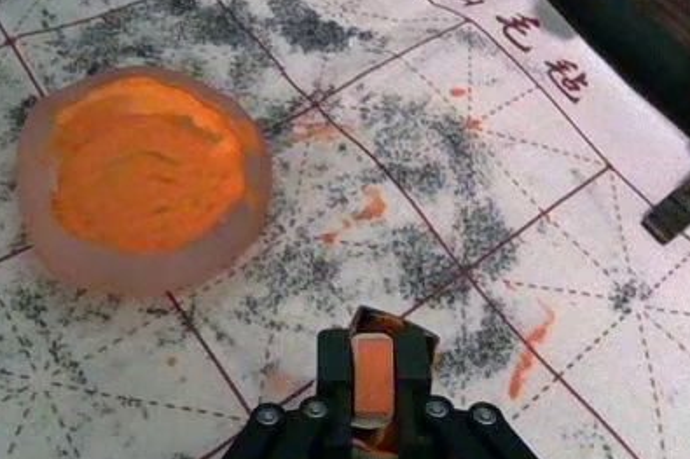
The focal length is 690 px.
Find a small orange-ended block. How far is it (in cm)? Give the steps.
Position in the image: (371, 348)
Edges: (372, 333), (374, 426)
Size in pixels = √((374 − 372)² + (426 − 333)²) = 93 px
True size ≈ 2.0 cm
Distance = focal length × true size ÷ size in pixels = 690 × 2.0 ÷ 93 = 14.8 cm
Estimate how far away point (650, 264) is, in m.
0.284
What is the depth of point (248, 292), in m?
0.248
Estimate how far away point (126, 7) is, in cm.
33.4
